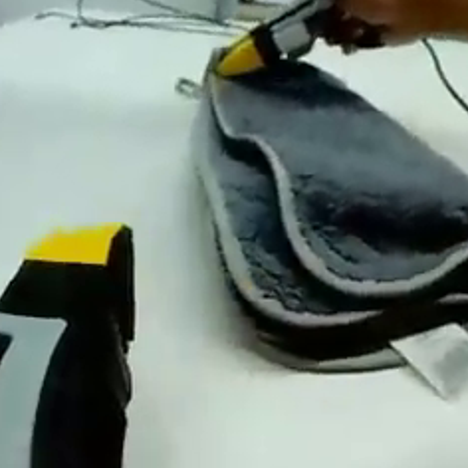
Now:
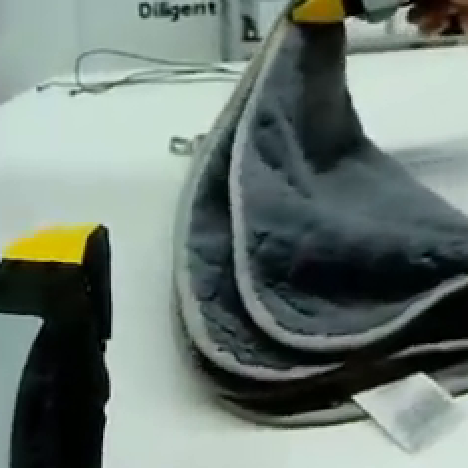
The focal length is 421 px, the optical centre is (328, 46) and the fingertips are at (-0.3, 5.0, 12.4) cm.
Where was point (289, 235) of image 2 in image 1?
[335, 178]
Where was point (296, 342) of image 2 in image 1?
[345, 286]
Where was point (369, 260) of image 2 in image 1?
[409, 209]
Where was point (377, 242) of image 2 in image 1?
[415, 193]
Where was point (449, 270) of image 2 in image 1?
out of view
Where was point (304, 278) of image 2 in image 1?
[348, 222]
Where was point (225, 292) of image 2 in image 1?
[267, 233]
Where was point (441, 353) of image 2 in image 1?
out of view
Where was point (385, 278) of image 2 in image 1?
[421, 229]
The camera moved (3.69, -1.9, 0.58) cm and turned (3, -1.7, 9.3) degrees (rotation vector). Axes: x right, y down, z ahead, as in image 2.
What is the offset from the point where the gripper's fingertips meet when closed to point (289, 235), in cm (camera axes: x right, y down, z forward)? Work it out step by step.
Same point in image 1: (335, 178)
Lens distortion: noticeable, but triangulation still works here
Corrected for the turn = (335, 178) rotated by (-3, 1.7, -9.3) degrees = (371, 199)
Disparity in x = 371 - 289 = 82 px
Pixels from centre = 371 - 328 = 43 px
Depth = (focal length × move right - pixels from centre × move ahead) / disparity = (421 × 3.69 - 43 × 0.58) / 82 = (1553.49 - 24.94) / 82 = 1528.55 / 82 = 18.6 cm
Right of the camera ≈ -1.9 cm
Down from the camera ≈ 9.0 cm
From the fingertips = (right, down, depth) - fingertips = (-1.9, 9.0, 18.6) - (-0.3, 5.0, 12.4) = (-1.6, 4.0, 6.2) cm
Between the fingers? no
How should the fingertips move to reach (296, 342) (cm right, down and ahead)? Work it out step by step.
Same point in image 1: (345, 286)
Lens distortion: too large to triangulate
Estimated depth ≈ 13.5 cm
Right of the camera ≈ -1.2 cm
Down from the camera ≈ 11.6 cm
From the fingertips = (right, down, depth) - fingertips = (-1.2, 11.6, 13.5) - (-0.3, 5.0, 12.4) = (-0.9, 6.6, 1.1) cm
Between the fingers? no
